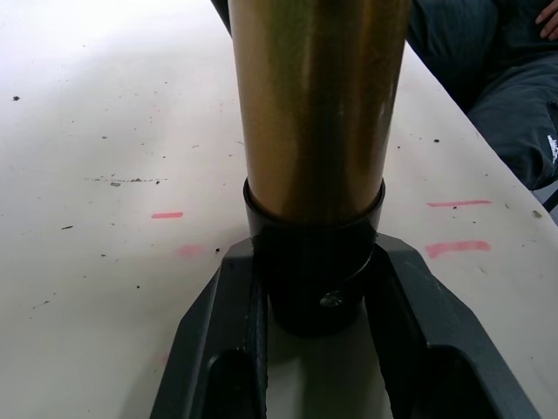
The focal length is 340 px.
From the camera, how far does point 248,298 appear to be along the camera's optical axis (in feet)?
0.21

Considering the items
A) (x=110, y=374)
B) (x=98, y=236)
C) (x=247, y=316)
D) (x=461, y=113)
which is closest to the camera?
(x=247, y=316)

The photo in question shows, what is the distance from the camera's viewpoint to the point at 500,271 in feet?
0.33

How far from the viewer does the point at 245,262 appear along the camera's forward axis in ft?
0.24

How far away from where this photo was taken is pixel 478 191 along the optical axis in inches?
4.95

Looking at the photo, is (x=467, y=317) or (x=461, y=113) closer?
(x=467, y=317)

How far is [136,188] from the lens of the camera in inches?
5.12

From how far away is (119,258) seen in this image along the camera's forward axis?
0.10 metres

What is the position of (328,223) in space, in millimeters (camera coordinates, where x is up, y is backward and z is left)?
(-3, -64, -9)

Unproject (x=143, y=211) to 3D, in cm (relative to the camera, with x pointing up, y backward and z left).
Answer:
(-0.1, -12.1, 4.8)

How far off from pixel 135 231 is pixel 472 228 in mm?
112

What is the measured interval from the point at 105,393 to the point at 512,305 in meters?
0.10

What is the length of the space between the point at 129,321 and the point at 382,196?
71 mm

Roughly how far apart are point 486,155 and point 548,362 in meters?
0.09

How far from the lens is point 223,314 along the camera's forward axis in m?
0.06

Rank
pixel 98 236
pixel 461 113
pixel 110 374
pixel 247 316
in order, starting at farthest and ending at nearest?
pixel 461 113, pixel 98 236, pixel 110 374, pixel 247 316

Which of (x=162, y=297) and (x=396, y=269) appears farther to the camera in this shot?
(x=162, y=297)

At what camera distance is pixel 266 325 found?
8.2cm

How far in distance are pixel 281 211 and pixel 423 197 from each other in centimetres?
7.9

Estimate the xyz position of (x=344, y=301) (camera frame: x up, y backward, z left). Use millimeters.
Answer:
(-22, -80, -16)

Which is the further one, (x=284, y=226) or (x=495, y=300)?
(x=495, y=300)

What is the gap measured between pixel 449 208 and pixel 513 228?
21 mm

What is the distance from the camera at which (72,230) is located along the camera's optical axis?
0.12 metres
